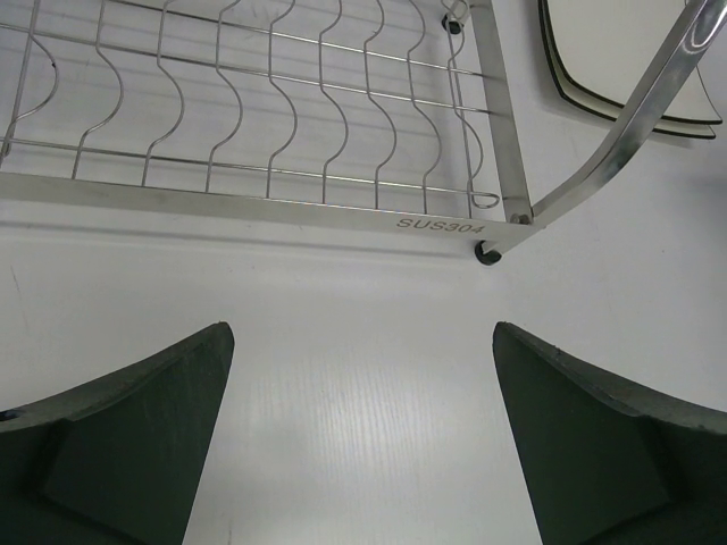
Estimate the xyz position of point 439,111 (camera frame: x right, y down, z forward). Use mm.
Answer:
(70, -160, 424)

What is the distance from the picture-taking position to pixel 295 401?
0.309 meters

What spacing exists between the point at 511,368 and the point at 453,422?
222 millimetres

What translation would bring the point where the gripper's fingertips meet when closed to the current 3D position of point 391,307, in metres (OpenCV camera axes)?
(0.022, 0.004, 0.200)

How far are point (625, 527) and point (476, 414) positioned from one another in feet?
0.912

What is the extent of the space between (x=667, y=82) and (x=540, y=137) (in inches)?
9.01

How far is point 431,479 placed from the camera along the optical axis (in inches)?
12.55

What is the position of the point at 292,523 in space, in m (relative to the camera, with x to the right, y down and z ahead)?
(-0.047, 0.158, 0.286)

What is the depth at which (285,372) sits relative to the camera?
0.313 meters

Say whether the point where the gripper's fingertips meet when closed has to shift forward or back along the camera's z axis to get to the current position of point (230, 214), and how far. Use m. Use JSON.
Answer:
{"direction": "forward", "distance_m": 0.137}

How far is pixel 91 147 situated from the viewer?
32.4 centimetres

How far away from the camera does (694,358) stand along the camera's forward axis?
422 mm

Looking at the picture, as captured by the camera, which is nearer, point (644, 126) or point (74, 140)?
point (644, 126)

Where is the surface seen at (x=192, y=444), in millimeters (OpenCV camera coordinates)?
(-45, 43, 116)

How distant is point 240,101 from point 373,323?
21.3 centimetres

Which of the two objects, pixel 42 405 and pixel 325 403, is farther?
pixel 325 403

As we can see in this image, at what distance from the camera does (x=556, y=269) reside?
40.7 centimetres

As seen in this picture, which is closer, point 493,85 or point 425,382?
point 425,382

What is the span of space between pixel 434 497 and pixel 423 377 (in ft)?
0.278

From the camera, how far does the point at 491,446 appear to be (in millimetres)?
339

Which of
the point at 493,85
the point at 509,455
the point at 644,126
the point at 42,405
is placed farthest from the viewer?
the point at 493,85

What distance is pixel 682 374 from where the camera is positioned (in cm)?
41.1

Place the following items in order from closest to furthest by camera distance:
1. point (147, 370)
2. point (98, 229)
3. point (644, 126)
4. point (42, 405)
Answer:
point (42, 405), point (147, 370), point (644, 126), point (98, 229)

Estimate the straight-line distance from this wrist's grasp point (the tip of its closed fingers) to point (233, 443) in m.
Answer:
0.187

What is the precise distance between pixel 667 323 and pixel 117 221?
486 millimetres

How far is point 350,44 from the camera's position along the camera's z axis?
1.380 ft

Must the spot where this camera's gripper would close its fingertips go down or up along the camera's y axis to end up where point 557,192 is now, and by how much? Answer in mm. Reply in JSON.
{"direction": "up", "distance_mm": 75}
